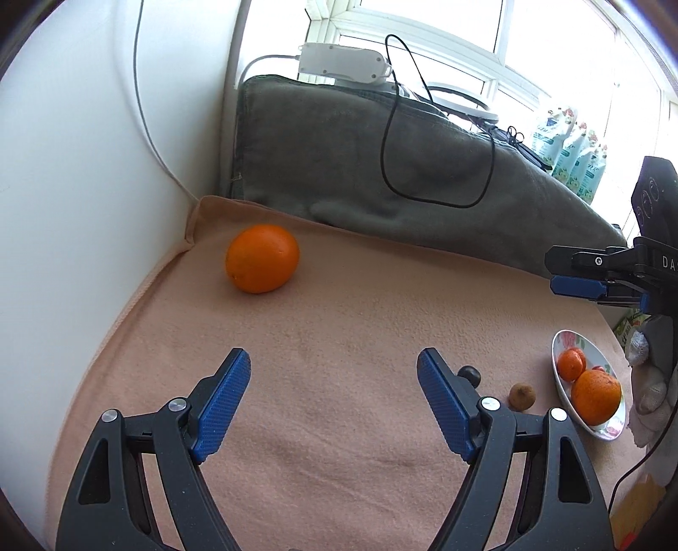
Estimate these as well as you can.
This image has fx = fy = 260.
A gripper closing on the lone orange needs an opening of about 72 millimeters.
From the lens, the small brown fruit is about 180 millimeters away.
